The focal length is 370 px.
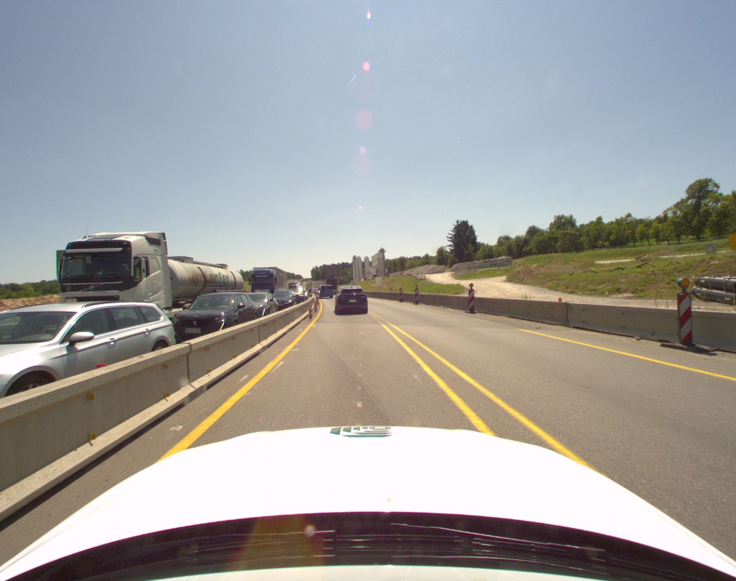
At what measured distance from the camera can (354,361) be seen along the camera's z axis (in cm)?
771

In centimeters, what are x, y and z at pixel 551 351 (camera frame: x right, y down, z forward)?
(390, 128, 817)

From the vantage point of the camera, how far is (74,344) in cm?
491

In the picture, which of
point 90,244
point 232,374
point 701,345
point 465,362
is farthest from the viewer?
point 90,244

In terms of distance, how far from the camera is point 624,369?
21.2 feet

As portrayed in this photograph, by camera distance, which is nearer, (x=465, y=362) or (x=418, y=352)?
(x=465, y=362)

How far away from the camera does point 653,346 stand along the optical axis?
27.9ft

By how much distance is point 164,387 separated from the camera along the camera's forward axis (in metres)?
4.72

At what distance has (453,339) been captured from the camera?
10.5 metres

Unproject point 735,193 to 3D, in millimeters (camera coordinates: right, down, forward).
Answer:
(68154, -17959, 71899)

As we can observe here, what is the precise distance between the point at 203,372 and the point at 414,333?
23.5ft

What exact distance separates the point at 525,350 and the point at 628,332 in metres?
3.73

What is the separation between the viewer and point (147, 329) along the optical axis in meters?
6.76

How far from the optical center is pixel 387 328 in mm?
13587

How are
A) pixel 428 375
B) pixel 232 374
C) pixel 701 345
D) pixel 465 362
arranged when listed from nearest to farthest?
pixel 428 375
pixel 232 374
pixel 465 362
pixel 701 345

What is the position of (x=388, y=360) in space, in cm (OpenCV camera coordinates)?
(40, 142, 775)

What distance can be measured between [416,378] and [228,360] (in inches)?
144

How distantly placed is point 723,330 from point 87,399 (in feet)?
35.0

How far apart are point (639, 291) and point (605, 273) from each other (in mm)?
5407

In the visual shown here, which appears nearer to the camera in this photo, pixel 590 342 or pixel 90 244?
pixel 590 342

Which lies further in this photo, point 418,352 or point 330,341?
point 330,341

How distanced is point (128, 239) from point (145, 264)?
1046mm

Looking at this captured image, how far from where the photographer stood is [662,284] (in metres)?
30.5
